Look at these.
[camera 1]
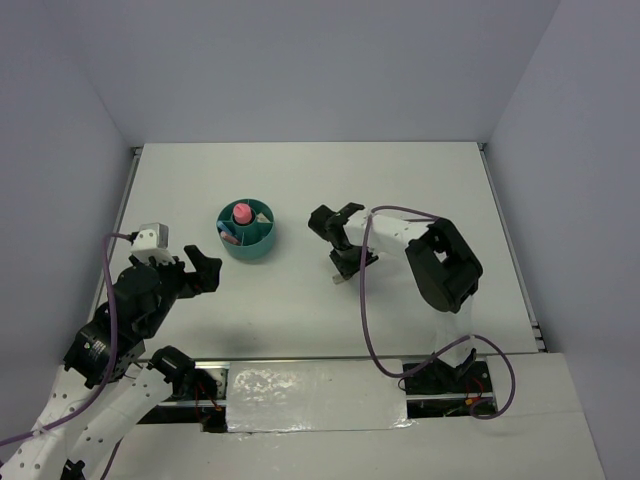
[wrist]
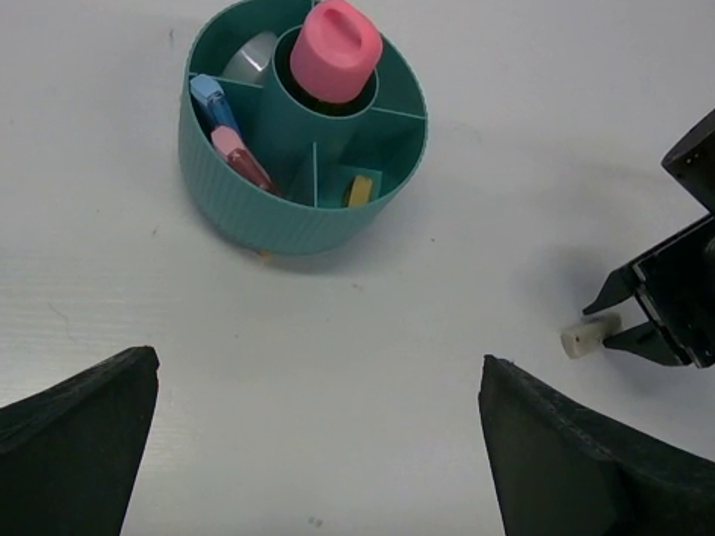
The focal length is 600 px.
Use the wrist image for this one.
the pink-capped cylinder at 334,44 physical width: 42 mm
